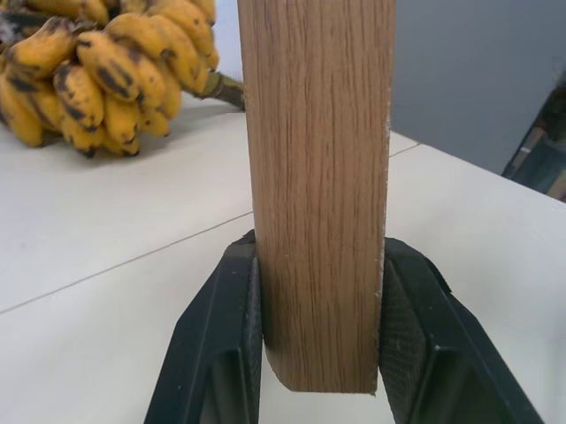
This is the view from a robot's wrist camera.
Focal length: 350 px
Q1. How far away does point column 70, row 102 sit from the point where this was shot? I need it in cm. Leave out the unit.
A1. 32.1

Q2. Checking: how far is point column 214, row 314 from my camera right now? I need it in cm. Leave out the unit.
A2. 6.3

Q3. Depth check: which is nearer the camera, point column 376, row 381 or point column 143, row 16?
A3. point column 376, row 381

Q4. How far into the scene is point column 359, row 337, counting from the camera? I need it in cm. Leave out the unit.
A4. 7.7

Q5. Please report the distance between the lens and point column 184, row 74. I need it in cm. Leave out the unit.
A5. 39.7

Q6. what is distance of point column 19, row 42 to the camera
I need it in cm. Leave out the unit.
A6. 31.8

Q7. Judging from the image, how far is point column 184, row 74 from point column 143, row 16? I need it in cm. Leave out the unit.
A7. 6.8

